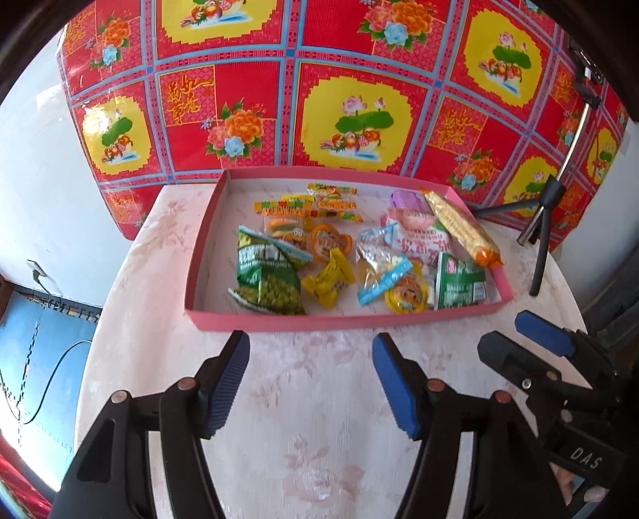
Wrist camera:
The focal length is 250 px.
### How far is the spot at (x=418, y=94) from me, looking through this camera in mm? Return JSON.
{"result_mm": 177}

### How far is the spot at (x=346, y=381) from me, looking through this camera in mm? Return JSON.
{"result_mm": 152}

### How far is the spot at (x=120, y=135) from me, looking through this camera in mm? Return JSON.
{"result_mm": 194}

### How far is the spot at (x=423, y=82) from me, looking through this camera in mm? Return JSON.
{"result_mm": 165}

